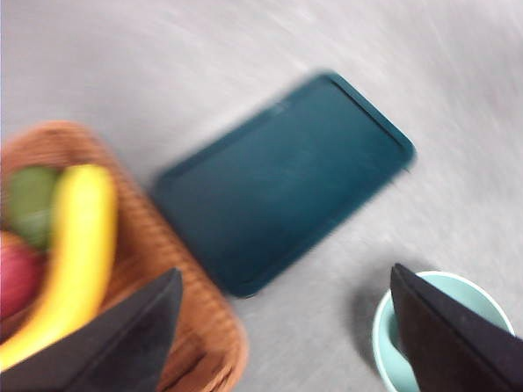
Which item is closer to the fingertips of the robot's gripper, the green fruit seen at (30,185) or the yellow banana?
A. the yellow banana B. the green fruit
A
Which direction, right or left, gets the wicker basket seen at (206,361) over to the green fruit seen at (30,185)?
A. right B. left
B
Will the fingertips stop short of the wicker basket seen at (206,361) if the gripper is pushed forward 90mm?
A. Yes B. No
A
